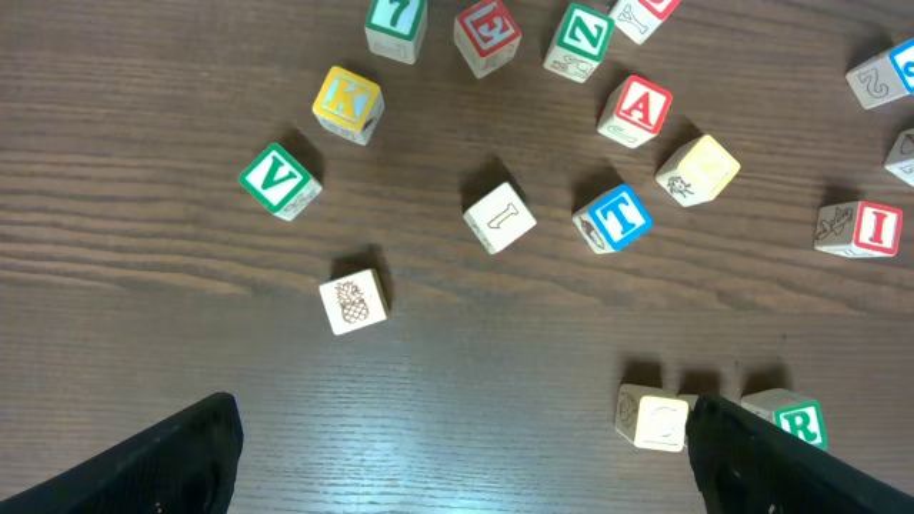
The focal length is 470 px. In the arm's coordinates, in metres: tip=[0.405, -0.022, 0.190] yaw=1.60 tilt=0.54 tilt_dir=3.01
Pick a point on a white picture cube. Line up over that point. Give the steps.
White picture cube: at (500, 219)
Spot straight below the gripper: (427, 334)
Offset right in the picture ≈ 0.040 m
Offset up in the picture ≈ 0.069 m
Picture right, in the arm's axes = (cos(yaw), sin(yaw)) = (cos(1.60), sin(1.60)) = (-0.029, 1.000)
Picture up, in the arm's axes = (-sin(yaw), cos(yaw)) = (-1.000, -0.029)
Move = offset right · picture right + offset up · picture up = 0.040 · (-0.029, 1.000) + 0.069 · (-1.000, -0.029) = (-0.070, 0.038) m
Goal = tip + move = (0.405, -0.022) + (-0.070, 0.038) = (0.335, 0.016) m
Distance to move = √((-0.070)² + 0.038²) = 0.080 m
Already lined up (within 0.02 m)? 0.080 ≥ 0.02, so no
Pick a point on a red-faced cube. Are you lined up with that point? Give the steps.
Red-faced cube: at (639, 102)
Spot straight below the gripper: (427, 334)
Offset right in the picture ≈ 0.123 m
Offset up in the picture ≈ 0.141 m
Picture right, in the arm's axes = (cos(yaw), sin(yaw)) = (cos(1.60), sin(1.60)) = (-0.029, 1.000)
Picture up, in the arm's axes = (-sin(yaw), cos(yaw)) = (-1.000, -0.029)
Move = offset right · picture right + offset up · picture up = 0.123 · (-0.029, 1.000) + 0.141 · (-1.000, -0.029) = (-0.145, 0.119) m
Goal = tip + move = (0.405, -0.022) + (-0.145, 0.119) = (0.260, 0.097) m
Distance to move = √((-0.145)² + 0.119²) = 0.188 m
Lined up (within 0.02 m)? 0.188 ≥ 0.02, so no
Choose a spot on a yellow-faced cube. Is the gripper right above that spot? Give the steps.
Yellow-faced cube: at (700, 170)
Spot straight below the gripper: (427, 334)
Offset right in the picture ≈ 0.161 m
Offset up in the picture ≈ 0.100 m
Picture right, in the arm's axes = (cos(yaw), sin(yaw)) = (cos(1.60), sin(1.60)) = (-0.029, 1.000)
Picture up, in the arm's axes = (-sin(yaw), cos(yaw)) = (-1.000, -0.029)
Move = offset right · picture right + offset up · picture up = 0.161 · (-0.029, 1.000) + 0.100 · (-1.000, -0.029) = (-0.105, 0.158) m
Goal = tip + move = (0.405, -0.022) + (-0.105, 0.158) = (0.300, 0.136) m
Distance to move = √((-0.105)² + 0.158²) = 0.190 m
Lined up (within 0.02 m)? 0.190 ≥ 0.02, so no
